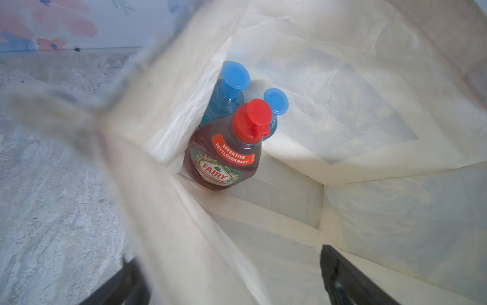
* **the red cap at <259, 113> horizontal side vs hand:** right
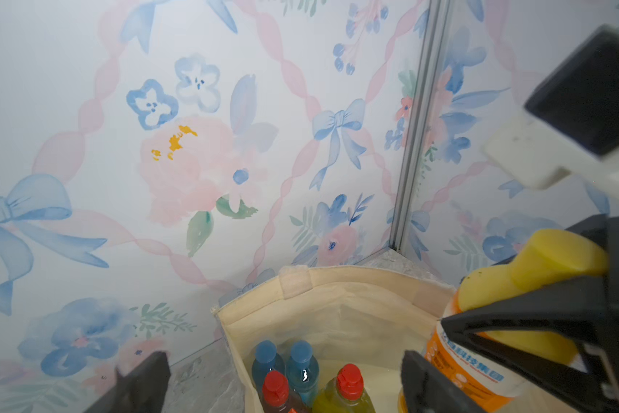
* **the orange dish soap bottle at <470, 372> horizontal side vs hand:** right
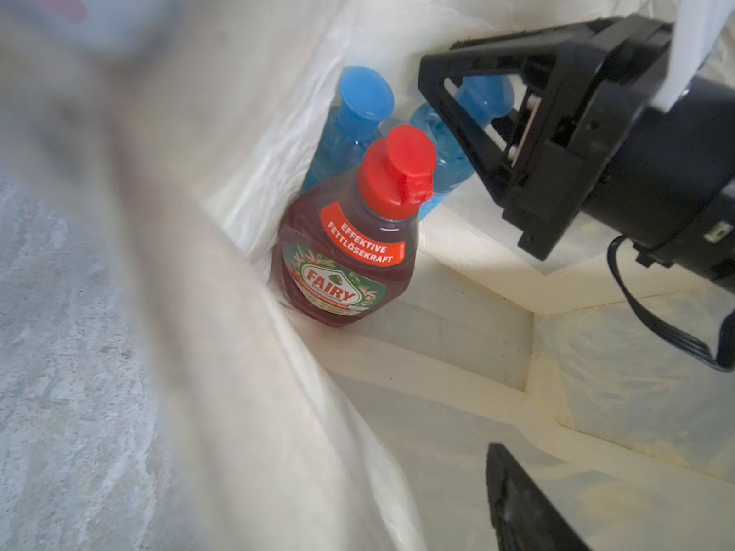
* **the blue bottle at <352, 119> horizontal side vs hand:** left
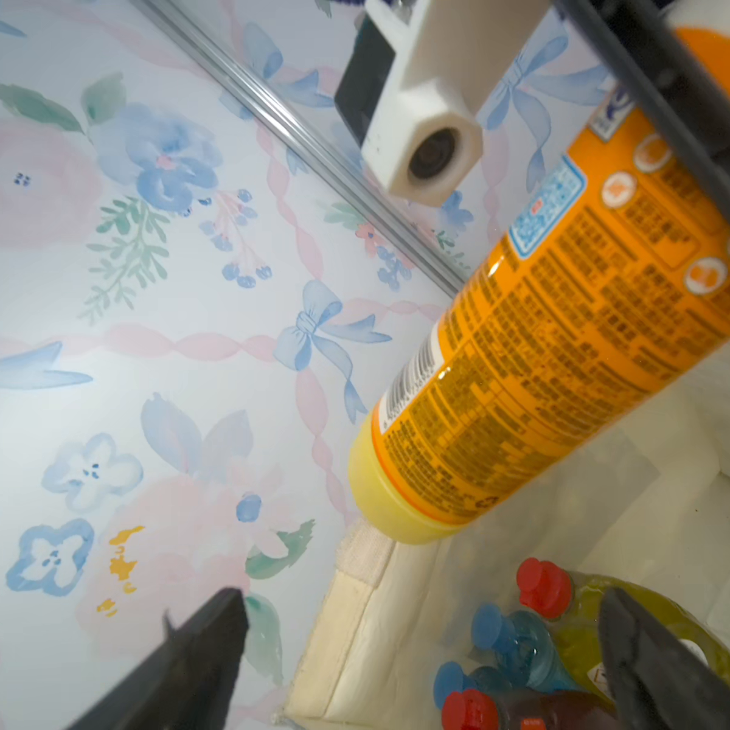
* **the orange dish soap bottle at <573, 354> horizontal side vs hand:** right
